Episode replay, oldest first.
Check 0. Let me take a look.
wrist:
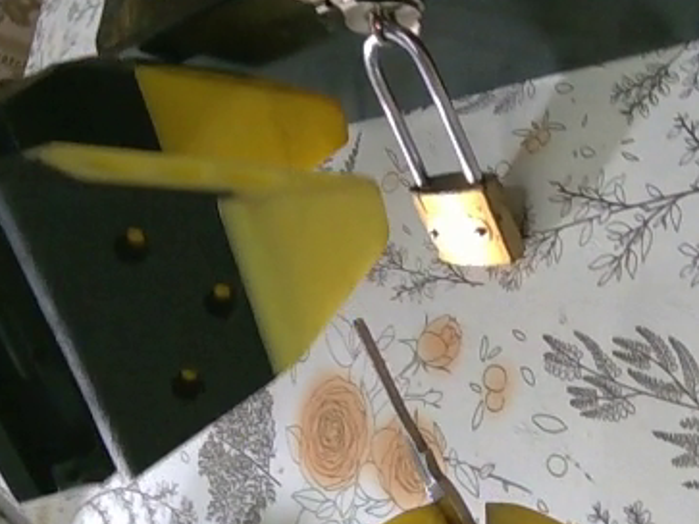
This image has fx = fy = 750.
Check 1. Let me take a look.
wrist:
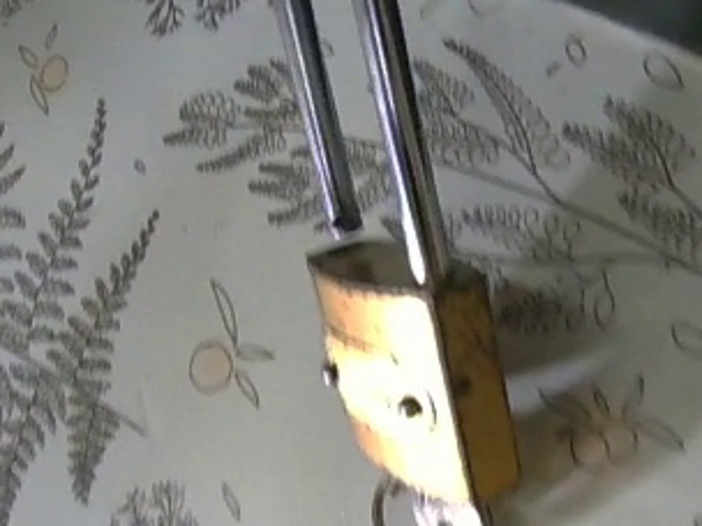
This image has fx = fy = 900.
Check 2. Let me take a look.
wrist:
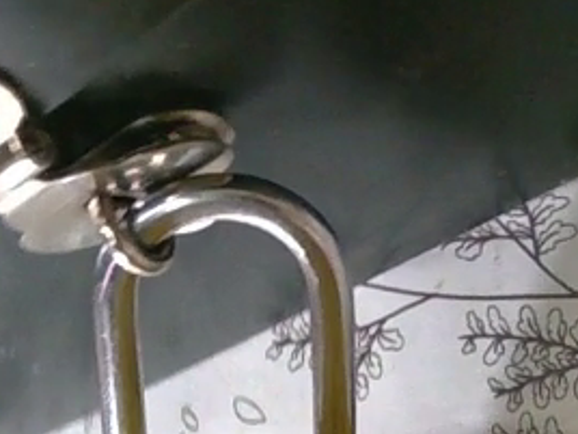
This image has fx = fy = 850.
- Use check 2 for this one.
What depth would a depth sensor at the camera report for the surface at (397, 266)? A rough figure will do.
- 5 inches
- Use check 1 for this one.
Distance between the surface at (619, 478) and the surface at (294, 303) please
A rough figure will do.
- 2 inches
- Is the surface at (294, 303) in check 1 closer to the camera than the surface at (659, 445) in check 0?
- yep
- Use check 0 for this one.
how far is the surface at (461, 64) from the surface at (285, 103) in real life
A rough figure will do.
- 2 inches
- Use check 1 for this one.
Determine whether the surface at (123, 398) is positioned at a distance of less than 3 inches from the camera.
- nope
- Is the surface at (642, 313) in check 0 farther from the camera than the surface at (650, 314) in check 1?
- yep
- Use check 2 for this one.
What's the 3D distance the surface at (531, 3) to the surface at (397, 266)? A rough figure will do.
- 2 inches
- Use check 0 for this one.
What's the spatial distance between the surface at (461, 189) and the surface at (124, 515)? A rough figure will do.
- 10 inches
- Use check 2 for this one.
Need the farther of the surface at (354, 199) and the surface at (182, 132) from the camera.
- the surface at (354, 199)
